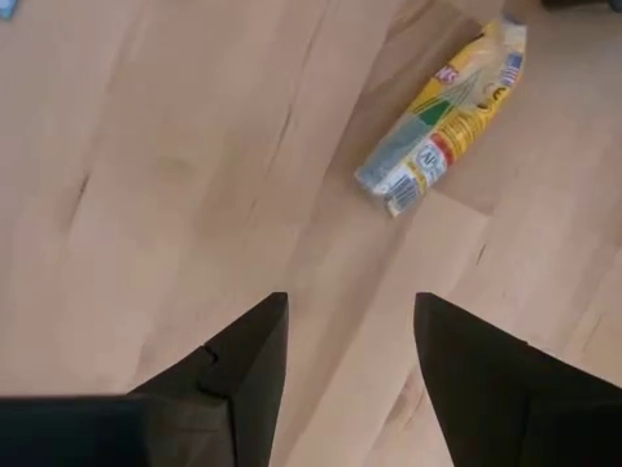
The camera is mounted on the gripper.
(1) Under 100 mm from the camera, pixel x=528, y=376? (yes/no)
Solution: yes
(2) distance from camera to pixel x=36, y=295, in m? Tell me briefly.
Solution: The z-distance from the camera to pixel x=36, y=295 is 0.184 m.
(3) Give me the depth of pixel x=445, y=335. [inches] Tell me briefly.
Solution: In camera coordinates, pixel x=445, y=335 has a depth of 3.5 in.
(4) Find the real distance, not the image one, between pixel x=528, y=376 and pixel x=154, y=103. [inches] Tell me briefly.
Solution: A straight line from pixel x=528, y=376 to pixel x=154, y=103 would be 6.6 in long.
